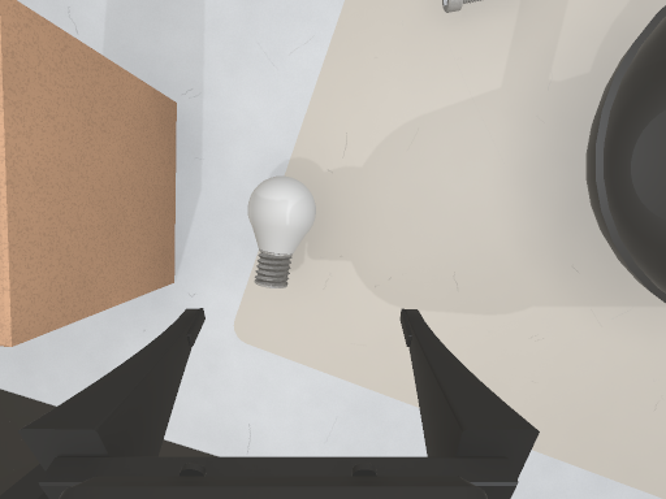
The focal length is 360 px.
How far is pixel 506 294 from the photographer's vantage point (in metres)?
0.190

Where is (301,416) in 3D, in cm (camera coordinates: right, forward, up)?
(-1.8, 20.2, -9.3)

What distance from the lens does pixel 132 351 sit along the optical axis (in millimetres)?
203

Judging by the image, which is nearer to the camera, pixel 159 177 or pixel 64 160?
pixel 64 160

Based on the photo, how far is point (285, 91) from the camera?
18.5cm

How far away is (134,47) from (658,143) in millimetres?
266

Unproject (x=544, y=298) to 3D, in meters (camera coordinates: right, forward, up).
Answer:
(0.111, 0.189, -0.025)

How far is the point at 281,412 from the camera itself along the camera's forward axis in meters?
0.203

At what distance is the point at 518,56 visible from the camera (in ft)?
0.585

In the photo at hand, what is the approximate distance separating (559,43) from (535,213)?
3.27 inches

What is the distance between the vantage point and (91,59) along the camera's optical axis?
0.126 meters

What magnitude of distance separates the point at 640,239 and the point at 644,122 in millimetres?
56

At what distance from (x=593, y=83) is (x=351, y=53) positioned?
0.120 metres

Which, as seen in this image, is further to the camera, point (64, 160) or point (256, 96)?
point (256, 96)

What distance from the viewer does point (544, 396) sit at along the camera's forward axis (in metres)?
0.195

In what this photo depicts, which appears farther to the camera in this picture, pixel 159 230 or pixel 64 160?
pixel 159 230

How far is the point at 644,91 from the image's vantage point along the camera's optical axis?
0.557ft
